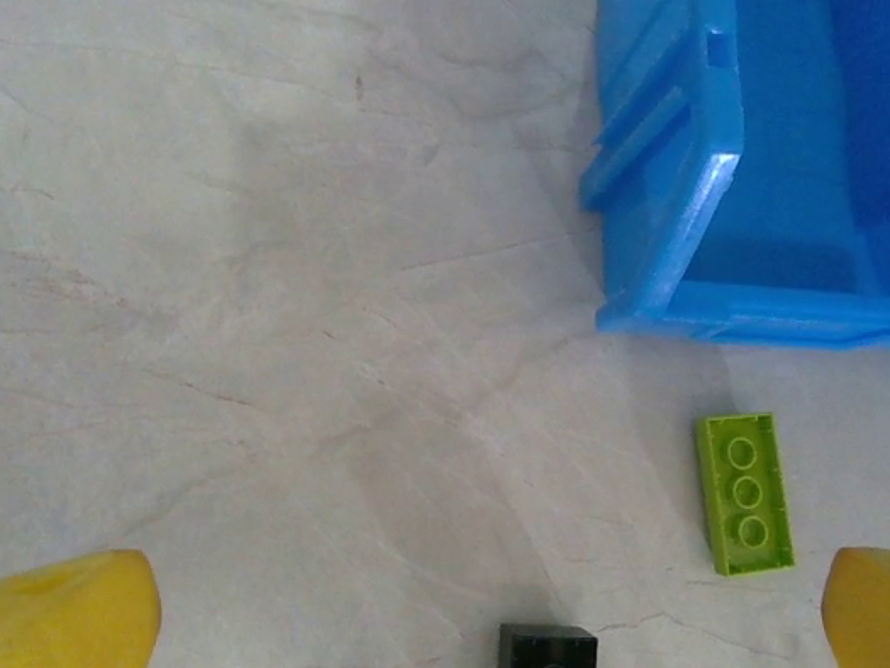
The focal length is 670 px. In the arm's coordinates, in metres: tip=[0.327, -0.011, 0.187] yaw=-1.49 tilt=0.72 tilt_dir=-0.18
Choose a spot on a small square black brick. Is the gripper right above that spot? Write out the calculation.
Small square black brick: pixel (545, 662)
Spot straight below the gripper: (390, 530)
Error right in the picture ≈ 0.054 m
Error up in the picture ≈ -0.045 m
Picture right, in the arm's axes = (cos(yaw), sin(yaw)) = (cos(-1.49), sin(-1.49)) = (0.081, -0.997)
Picture up, in the arm's axes = (-sin(yaw), cos(yaw)) = (0.997, 0.081)
Move = error right × picture right + error up × picture up = 0.054 × (0.081, -0.997) + (-0.045) × (0.997, 0.081) = (-0.040, -0.057) m
Target = tip + move = (0.327, -0.011) + (-0.040, -0.057) = (0.287, -0.068) m
Length of the move = √((-0.040)² + (-0.057)²) = 0.070 m
Lined up (within 0.02 m)? 0.070 ≥ 0.02, so no
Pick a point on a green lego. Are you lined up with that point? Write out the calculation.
Green lego: pixel (736, 446)
Spot straight below the gripper: (390, 530)
Error right in the picture ≈ 0.143 m
Error up in the picture ≈ 0.032 m
Picture right, in the arm's axes = (cos(yaw), sin(yaw)) = (cos(-1.49), sin(-1.49)) = (0.081, -0.997)
Picture up, in the arm's axes = (-sin(yaw), cos(yaw)) = (0.997, 0.081)
Move = error right × picture right + error up × picture up = 0.143 × (0.081, -0.997) + 0.032 × (0.997, 0.081) = (0.043, -0.140) m
Target = tip + move = (0.327, -0.011) + (0.043, -0.140) = (0.370, -0.151) m
Length of the move = √(0.043² + (-0.140)²) = 0.146 m
Lined up (within 0.02 m)? 0.146 ≥ 0.02, so no
